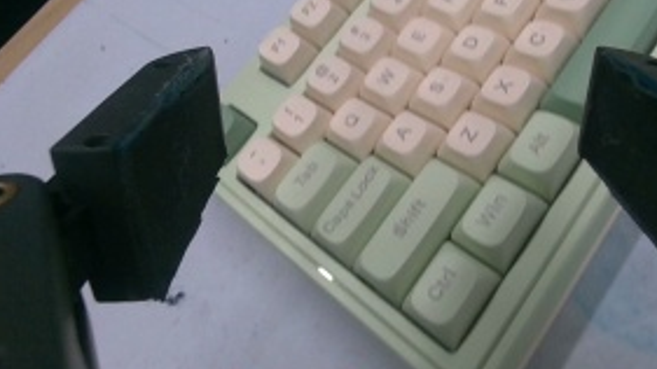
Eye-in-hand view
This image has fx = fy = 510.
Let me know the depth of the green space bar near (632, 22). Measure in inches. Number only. 5.9
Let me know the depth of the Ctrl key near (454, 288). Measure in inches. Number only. 5.1
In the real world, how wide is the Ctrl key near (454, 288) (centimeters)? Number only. 1.7
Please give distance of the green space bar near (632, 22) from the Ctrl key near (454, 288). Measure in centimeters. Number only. 9.4
